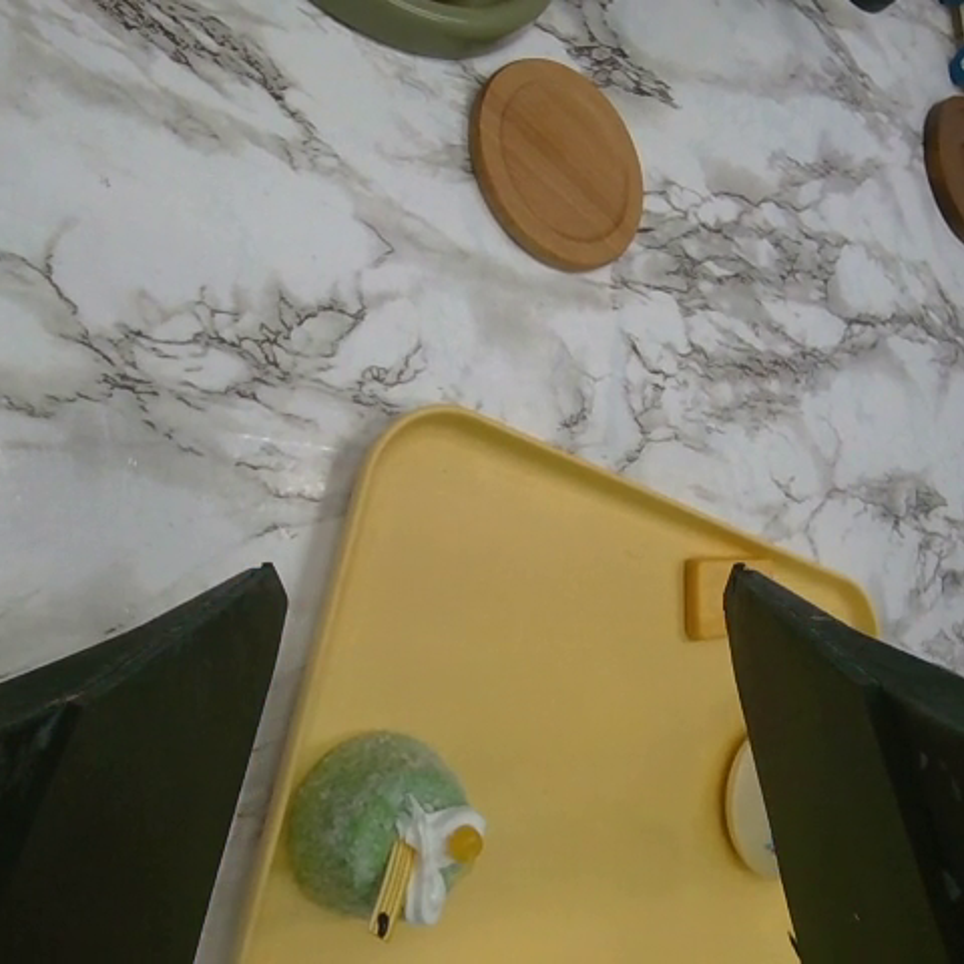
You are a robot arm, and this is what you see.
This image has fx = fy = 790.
Suppose a gust pushed the small tan biscuit at (707, 597) leftward in the camera's view. Would that bring it nearer to the green cupcake at (370, 824) side to side? Return JSON. Answer: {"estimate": "yes"}
Would a gripper moving from the green cupcake at (370, 824) to the small tan biscuit at (707, 597) need to go leftward in the frame? Return JSON. Answer: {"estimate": "no"}
Considering only the green cupcake at (370, 824) and the small tan biscuit at (707, 597), is the green cupcake at (370, 824) in the foreground or the background? Return JSON. Answer: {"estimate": "the foreground"}
